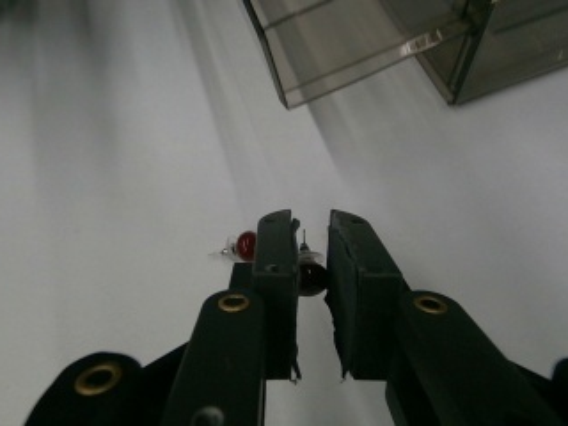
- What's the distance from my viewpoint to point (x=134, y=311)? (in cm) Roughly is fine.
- Somewhere near 14 cm.
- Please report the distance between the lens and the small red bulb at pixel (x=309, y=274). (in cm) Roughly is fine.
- Roughly 9 cm.
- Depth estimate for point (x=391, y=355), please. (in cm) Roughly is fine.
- 7 cm or so.
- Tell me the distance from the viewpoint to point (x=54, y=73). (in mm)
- Looks like 203 mm.
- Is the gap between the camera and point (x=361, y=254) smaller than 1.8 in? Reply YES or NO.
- NO
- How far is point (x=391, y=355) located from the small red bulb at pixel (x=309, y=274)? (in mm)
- Looks like 26 mm.
